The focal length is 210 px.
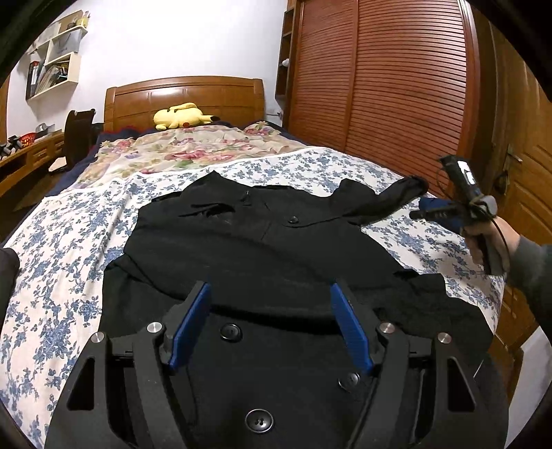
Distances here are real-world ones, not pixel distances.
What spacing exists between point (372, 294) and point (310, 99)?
1410 mm

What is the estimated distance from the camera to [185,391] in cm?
13.5

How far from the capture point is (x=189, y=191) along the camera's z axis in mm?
462

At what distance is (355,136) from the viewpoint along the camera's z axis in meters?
0.997

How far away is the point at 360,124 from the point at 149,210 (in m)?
1.053

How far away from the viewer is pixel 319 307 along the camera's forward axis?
235 mm

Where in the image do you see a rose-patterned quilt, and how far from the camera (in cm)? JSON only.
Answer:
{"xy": [193, 148], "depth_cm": 100.6}

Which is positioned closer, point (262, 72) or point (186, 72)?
point (186, 72)

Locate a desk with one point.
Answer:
(24, 155)

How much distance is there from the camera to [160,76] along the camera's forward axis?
119.1 cm

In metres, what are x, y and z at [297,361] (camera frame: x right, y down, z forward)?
(0.026, 0.122, 0.177)

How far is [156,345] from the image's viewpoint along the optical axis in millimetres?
65

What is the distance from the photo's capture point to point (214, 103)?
1.439m

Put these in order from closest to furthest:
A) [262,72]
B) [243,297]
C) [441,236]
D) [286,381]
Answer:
[286,381], [243,297], [441,236], [262,72]

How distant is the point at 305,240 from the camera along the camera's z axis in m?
0.363

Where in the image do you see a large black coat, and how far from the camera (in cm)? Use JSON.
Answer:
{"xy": [255, 249], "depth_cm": 33.0}

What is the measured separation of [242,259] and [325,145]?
114.9 cm

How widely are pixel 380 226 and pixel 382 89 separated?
0.809 m

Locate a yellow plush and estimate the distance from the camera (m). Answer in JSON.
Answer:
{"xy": [181, 115], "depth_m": 1.269}

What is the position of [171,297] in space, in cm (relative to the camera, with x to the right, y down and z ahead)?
(-12.1, 7.6, 23.0)

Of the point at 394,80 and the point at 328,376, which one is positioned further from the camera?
the point at 394,80
